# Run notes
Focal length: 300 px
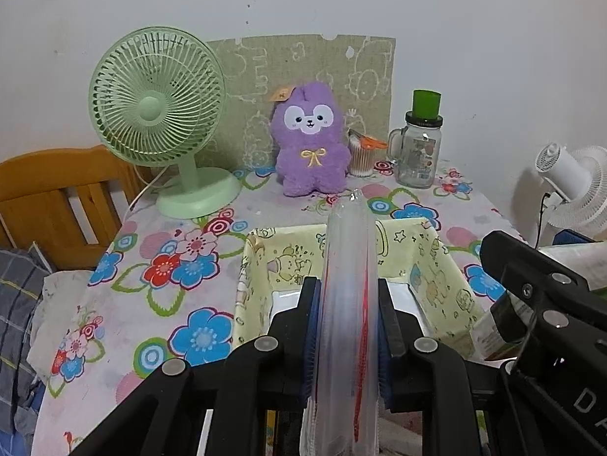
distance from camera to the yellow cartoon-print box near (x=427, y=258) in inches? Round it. The yellow cartoon-print box near (x=427, y=258) sits about 12 inches away.
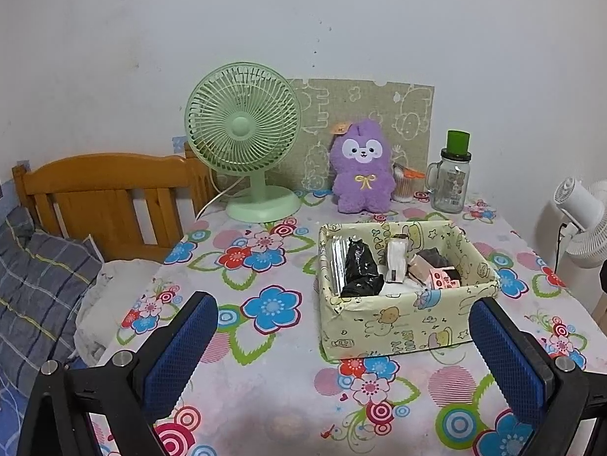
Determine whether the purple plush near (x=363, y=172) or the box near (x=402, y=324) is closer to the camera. The box, I think.
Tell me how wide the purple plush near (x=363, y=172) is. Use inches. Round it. That'd be about 5 inches.
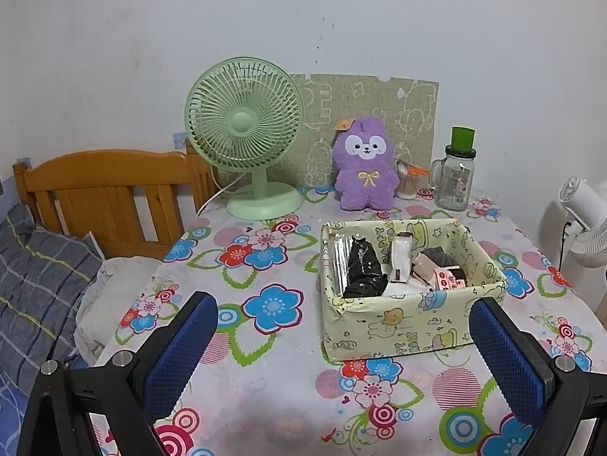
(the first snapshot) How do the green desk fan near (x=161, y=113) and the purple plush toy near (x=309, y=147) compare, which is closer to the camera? The green desk fan.
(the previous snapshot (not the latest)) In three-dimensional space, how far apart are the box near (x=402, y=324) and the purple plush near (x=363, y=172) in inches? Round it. Around 16 inches, point to point.
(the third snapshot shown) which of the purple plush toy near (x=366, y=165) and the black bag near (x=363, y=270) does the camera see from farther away The purple plush toy, it's more distant.
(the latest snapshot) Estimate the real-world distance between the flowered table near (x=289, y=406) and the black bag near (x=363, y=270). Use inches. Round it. The distance is about 7 inches.
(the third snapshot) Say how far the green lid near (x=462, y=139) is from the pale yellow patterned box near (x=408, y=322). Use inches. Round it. About 18 inches, straight-line.
